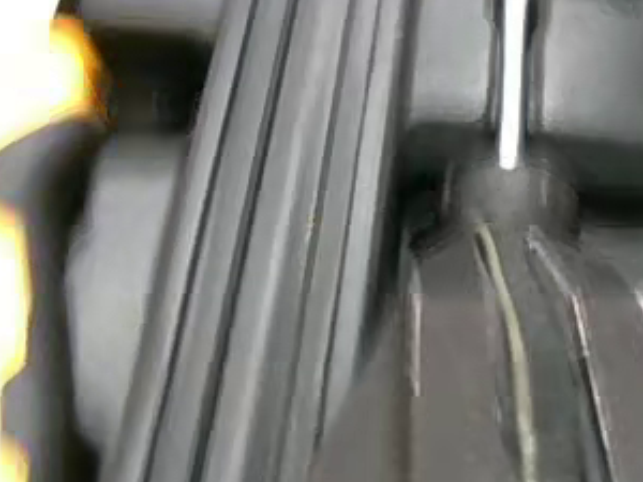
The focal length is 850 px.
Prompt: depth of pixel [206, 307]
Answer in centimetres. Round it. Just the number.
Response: 10

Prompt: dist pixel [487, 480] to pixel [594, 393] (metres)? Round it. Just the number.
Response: 0.01

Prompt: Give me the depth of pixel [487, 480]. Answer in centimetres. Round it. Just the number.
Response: 6

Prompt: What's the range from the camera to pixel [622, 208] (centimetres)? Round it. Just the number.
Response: 11

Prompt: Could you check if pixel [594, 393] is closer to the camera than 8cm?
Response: Yep.

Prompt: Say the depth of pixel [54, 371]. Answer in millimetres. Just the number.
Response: 99

